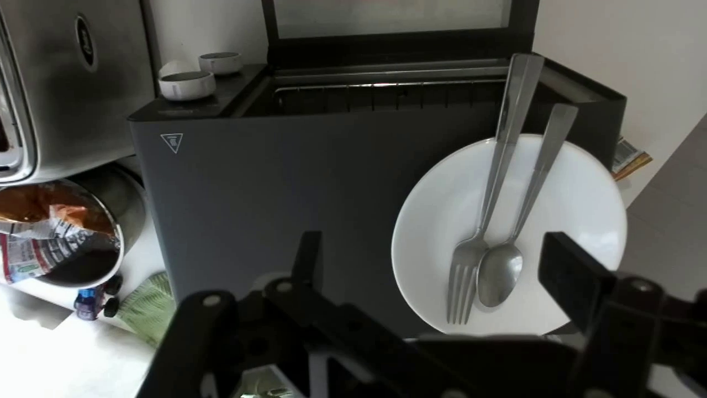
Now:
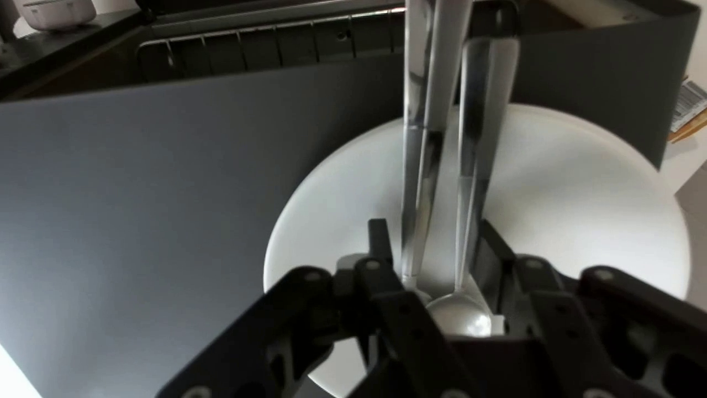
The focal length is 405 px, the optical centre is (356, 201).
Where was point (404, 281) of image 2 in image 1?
[478, 232]
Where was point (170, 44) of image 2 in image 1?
[297, 90]
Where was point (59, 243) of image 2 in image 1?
[252, 207]
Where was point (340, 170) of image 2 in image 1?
[452, 165]
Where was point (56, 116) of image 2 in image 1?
[284, 127]
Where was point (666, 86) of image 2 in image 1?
[612, 134]
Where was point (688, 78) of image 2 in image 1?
[623, 138]
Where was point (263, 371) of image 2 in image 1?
on the gripper
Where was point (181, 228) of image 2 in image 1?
[338, 200]
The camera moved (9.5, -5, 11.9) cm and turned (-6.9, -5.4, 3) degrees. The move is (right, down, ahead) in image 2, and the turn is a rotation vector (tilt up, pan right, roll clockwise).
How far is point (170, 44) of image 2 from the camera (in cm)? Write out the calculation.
Match in image 1: (297, 90)
Lens distortion: small
Without the rotation = (297, 90) rotated by (6.9, 5.4, -3) degrees = (327, 39)
Disparity in x = 327 − 170 = 157 px
Pixels from centre = 327 − 356 = -29 px
Depth = (focal length × move right − pixels from centre × move ahead) / disparity = (405 × 9.5 − (-29) × 11.9) / 157 = (3847.5 − (-345.1)) / 157 = 4192.6 / 157 = 26.7 cm
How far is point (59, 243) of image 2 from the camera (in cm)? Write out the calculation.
Match in image 1: (252, 207)
Lens distortion: small
Without the rotation = (252, 207) rotated by (6.9, 5.4, -3) degrees = (291, 163)
Disparity in x = 291 − 59 = 232 px
Pixels from centre = 291 − 356 = -65 px
Depth = (focal length × move right − pixels from centre × move ahead) / disparity = (405 × 9.5 − (-65) × 11.9) / 232 = (3847.5 − (-773.5)) / 232 = 4621 / 232 = 19.9 cm
